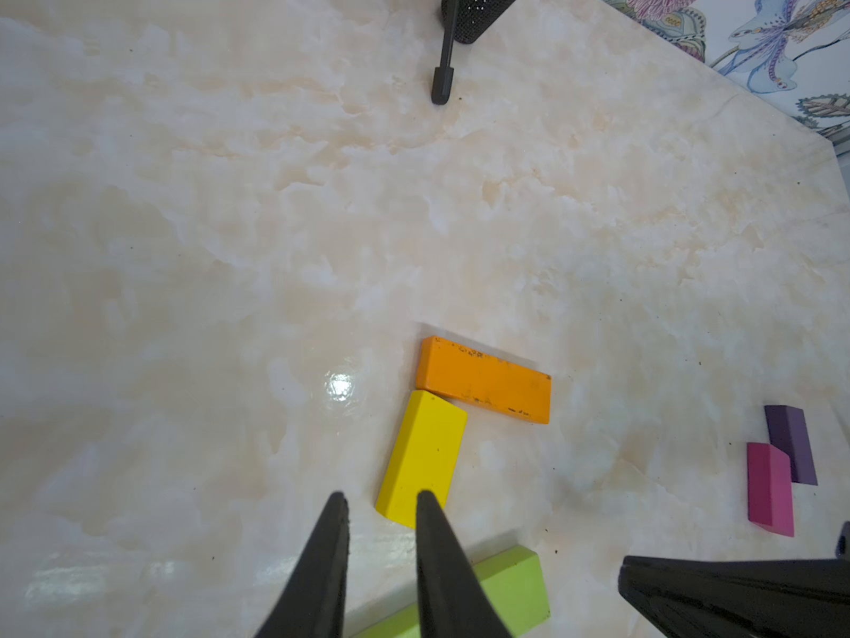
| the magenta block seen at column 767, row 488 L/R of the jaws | right |
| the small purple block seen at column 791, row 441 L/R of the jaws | right |
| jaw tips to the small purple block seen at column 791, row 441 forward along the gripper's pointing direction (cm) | 16 |
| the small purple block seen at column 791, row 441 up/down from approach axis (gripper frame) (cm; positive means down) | 14 |
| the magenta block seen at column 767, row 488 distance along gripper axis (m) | 0.13 |
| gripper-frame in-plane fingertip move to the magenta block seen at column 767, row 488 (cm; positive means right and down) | [30, 16] |
